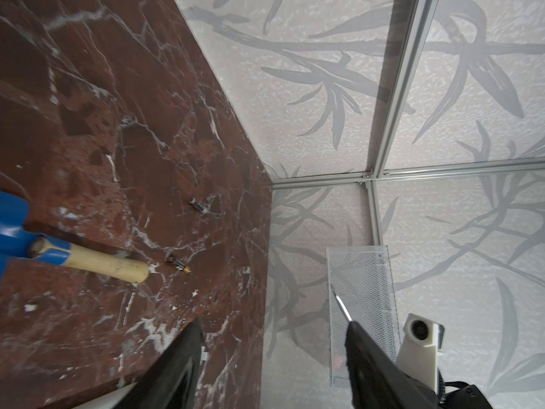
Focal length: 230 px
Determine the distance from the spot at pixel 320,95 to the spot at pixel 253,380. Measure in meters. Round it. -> 0.71 m
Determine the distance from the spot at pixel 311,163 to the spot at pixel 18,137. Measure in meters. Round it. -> 0.74 m
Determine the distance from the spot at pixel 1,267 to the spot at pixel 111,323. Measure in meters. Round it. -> 0.12 m
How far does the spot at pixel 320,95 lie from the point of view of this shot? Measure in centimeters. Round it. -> 57 cm
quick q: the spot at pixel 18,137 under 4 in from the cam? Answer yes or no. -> no
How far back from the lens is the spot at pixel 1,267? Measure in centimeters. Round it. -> 15 cm
